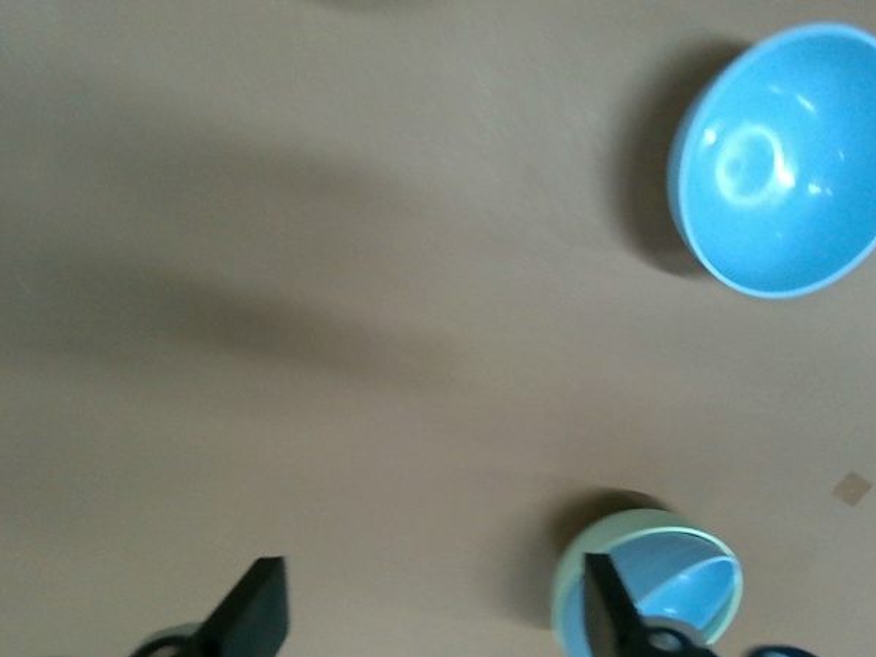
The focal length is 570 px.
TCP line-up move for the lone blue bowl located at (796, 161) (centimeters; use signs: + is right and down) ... [20, -16]
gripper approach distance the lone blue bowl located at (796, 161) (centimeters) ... 18
